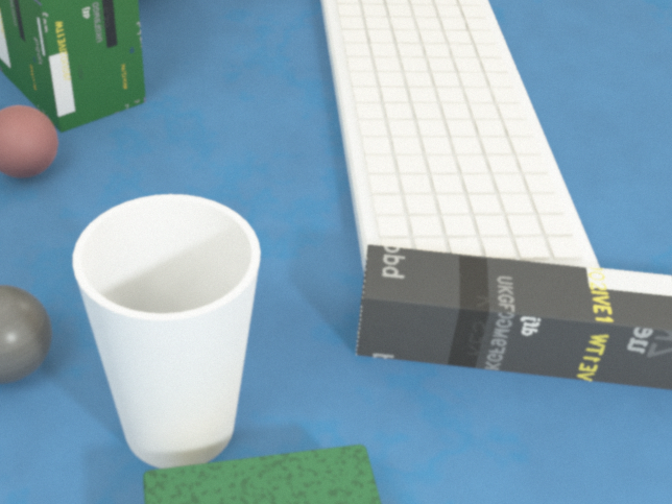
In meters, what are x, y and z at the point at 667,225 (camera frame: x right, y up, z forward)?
(0.200, 0.016, 0.587)

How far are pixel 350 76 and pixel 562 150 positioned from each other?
0.151m

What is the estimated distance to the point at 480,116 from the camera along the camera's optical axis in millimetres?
631

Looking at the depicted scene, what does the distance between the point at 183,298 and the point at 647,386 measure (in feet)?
0.778

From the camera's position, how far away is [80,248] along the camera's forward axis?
37.8 centimetres

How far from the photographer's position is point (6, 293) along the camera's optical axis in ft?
1.461

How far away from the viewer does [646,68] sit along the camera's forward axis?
0.723 meters

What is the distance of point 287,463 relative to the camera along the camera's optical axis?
0.403 m

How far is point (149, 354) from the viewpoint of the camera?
369mm

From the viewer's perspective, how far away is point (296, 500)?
39.0cm

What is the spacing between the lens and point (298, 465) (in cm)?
40.2

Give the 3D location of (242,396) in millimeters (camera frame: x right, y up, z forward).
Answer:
(-45, -70, 469)

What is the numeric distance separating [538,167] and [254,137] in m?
0.182

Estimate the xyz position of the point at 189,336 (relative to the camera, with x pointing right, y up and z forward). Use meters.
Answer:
(-0.055, -0.032, 0.364)

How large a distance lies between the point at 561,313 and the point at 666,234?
6.00 inches

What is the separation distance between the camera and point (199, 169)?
598 mm

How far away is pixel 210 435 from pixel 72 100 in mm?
277
